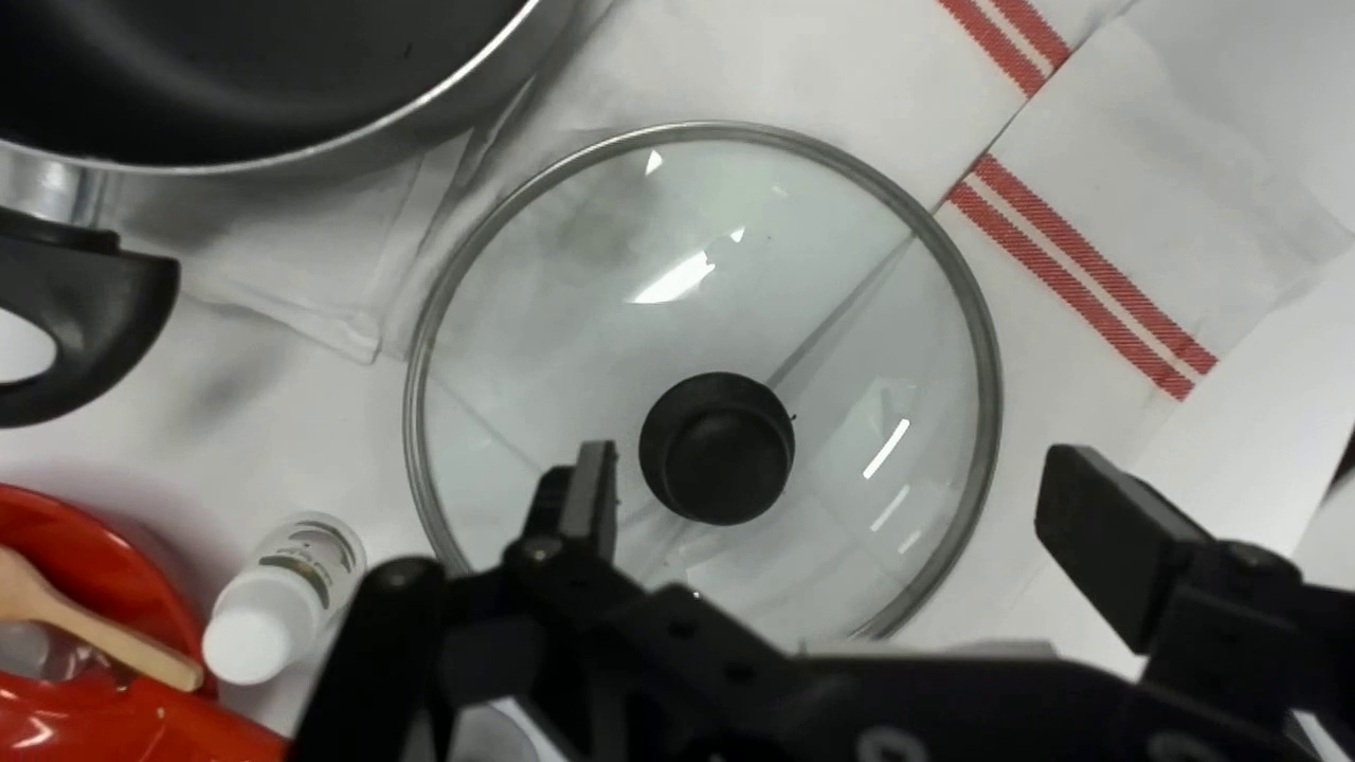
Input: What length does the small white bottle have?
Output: 3.0 in
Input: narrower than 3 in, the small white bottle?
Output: yes
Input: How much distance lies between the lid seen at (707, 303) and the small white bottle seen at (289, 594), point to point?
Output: 7.6 in
